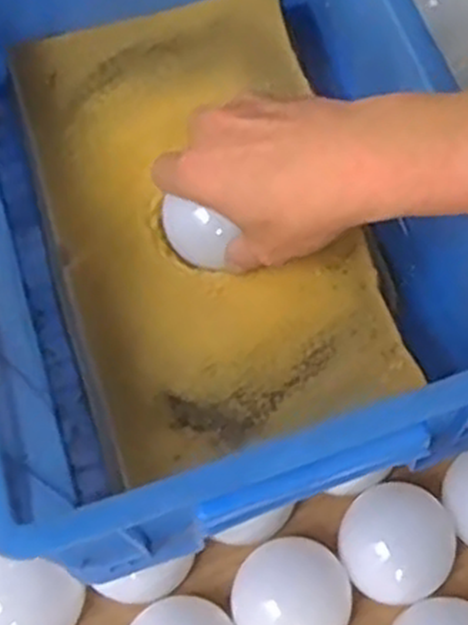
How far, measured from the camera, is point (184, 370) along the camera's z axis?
0.441m

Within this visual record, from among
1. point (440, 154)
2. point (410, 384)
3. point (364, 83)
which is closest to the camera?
point (440, 154)

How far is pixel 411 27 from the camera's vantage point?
1.361 feet

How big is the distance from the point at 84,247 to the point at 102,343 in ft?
0.195

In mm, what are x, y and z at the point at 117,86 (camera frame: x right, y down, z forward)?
(-69, -138, 516)

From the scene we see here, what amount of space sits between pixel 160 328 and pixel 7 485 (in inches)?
5.44

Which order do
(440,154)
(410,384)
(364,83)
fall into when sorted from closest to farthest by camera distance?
(440,154), (410,384), (364,83)

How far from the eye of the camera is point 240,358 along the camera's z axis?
1.453ft

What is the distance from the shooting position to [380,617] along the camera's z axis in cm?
45.9

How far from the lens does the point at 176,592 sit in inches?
18.76

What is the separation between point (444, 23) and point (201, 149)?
11.48 inches

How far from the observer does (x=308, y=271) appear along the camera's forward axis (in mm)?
463

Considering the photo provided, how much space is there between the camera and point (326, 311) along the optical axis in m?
0.451

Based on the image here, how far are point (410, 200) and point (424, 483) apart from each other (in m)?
0.199

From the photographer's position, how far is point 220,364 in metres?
0.442

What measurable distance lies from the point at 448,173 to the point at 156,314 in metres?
0.189

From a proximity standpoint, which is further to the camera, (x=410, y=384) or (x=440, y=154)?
(x=410, y=384)

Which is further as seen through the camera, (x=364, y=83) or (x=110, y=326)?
(x=364, y=83)

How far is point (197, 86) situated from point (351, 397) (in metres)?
0.217

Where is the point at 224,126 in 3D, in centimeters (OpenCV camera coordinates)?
(-0.3, -8.7, 39.0)

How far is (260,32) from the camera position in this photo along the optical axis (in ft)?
1.686

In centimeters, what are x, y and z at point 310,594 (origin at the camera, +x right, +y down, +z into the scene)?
(4.2, 15.4, 44.9)

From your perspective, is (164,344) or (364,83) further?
(364,83)
